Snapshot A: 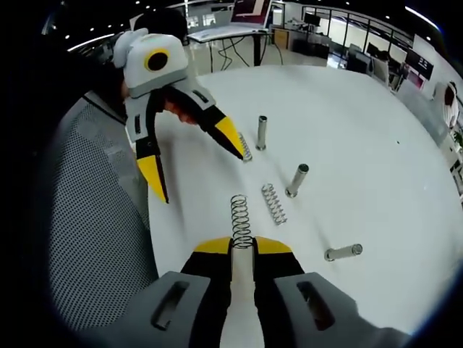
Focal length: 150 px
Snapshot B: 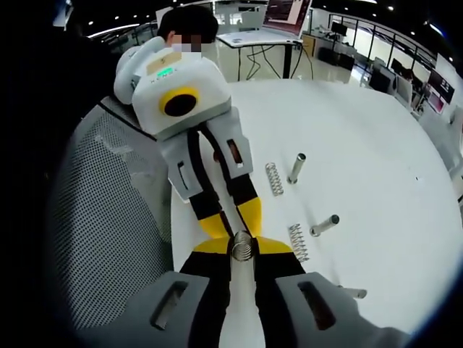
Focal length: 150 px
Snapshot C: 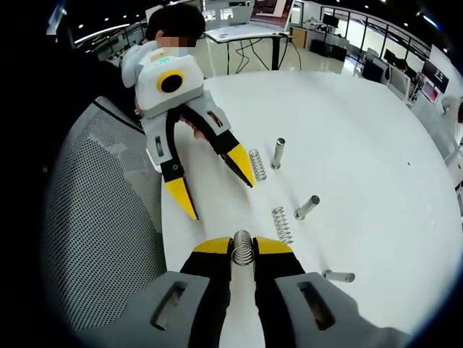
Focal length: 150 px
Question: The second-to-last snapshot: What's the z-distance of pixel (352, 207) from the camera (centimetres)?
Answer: 18.8

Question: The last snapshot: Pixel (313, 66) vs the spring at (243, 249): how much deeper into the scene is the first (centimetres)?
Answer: 216.0

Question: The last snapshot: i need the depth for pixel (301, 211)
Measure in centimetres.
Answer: 17.5

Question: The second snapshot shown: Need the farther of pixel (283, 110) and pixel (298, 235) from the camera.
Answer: pixel (283, 110)

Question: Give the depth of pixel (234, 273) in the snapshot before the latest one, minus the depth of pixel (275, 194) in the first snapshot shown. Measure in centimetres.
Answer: -3.6

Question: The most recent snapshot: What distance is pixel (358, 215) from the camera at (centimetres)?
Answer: 17.8

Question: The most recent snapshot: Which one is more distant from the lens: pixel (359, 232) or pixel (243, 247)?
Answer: pixel (359, 232)

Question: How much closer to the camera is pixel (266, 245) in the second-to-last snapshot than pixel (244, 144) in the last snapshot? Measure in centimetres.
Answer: 17.6

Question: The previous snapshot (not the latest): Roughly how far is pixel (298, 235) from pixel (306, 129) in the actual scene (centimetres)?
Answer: 21.9

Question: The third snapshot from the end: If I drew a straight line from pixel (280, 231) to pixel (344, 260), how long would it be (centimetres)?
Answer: 9.8

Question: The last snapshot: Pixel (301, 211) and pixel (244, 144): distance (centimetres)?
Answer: 15.2

